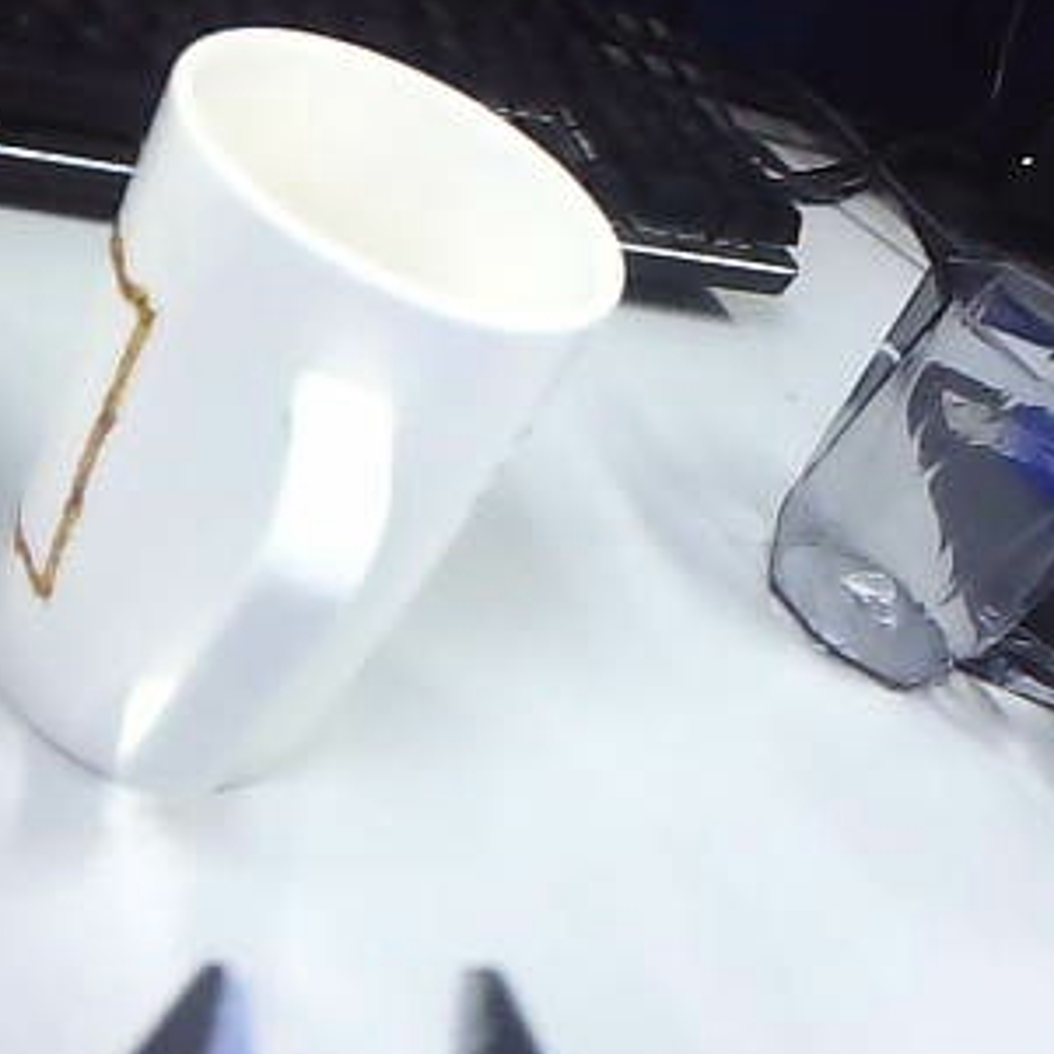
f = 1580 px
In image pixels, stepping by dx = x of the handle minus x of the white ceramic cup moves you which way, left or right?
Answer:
left
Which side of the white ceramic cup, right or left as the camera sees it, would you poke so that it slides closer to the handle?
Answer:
right
